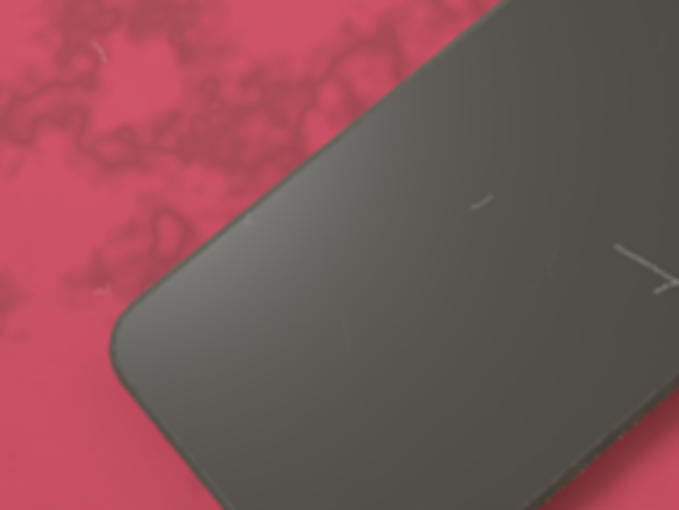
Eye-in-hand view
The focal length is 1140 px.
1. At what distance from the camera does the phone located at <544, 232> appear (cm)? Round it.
The phone located at <544, 232> sits about 20 centimetres away.
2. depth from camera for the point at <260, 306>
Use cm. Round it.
The camera is 21 centimetres from the point at <260, 306>.
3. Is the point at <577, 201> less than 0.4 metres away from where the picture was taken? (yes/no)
Yes
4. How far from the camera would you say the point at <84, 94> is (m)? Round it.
Roughly 0.23 metres.
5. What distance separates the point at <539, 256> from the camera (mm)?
200 millimetres from the camera.
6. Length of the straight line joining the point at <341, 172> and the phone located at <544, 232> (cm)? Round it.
My estimate is 4 centimetres.
